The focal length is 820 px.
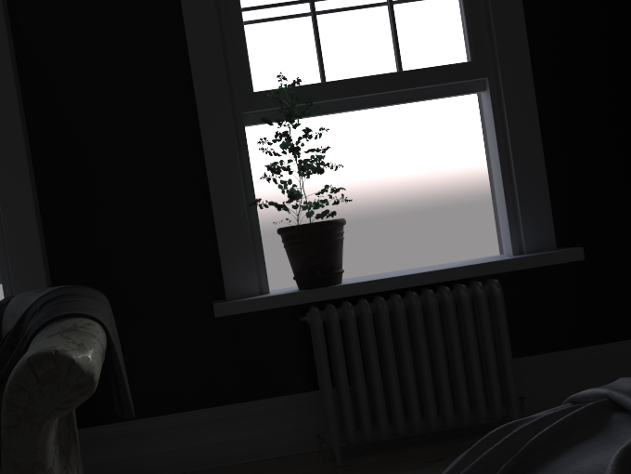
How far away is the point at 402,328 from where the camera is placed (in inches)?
168

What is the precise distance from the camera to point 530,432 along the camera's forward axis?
6.76 ft

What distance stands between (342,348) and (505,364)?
2.82 ft

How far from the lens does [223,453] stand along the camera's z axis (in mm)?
4480

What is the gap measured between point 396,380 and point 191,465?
123 cm

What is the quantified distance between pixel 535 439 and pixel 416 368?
2.54m

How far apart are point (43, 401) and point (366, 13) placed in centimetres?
282

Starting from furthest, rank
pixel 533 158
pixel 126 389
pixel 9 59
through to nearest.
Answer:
pixel 533 158 > pixel 9 59 > pixel 126 389

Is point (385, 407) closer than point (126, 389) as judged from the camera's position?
No

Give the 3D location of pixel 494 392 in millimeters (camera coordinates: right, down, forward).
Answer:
(927, 811, 4345)

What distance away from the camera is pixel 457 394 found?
441 centimetres

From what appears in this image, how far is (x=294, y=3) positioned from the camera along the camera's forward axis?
452cm

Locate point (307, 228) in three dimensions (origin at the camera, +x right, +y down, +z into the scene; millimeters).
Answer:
(-42, -45, 4258)

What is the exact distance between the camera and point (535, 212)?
4633 mm

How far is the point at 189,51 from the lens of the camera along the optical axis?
4391 mm

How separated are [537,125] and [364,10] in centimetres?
114

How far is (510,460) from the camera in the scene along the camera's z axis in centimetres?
192

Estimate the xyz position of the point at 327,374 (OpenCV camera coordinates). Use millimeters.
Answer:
(59, 702, 4214)

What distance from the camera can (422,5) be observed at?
15.2ft

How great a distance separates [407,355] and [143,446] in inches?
60.3

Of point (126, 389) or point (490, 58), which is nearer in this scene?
point (126, 389)

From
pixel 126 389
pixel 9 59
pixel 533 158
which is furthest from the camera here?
pixel 533 158
